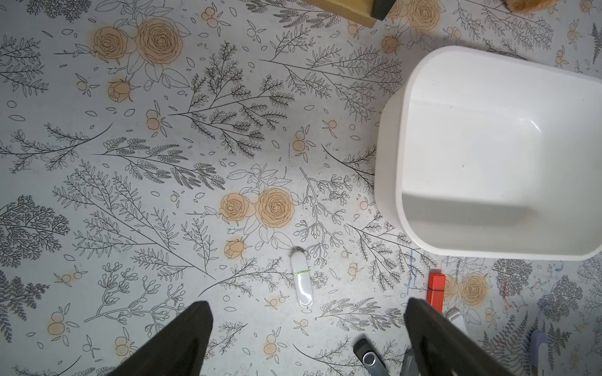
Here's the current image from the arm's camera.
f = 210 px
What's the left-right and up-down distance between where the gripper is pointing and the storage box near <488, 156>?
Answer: right: 22.4 centimetres; up: 0.5 centimetres
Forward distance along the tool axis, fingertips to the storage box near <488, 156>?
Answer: approx. 17.8 centimetres
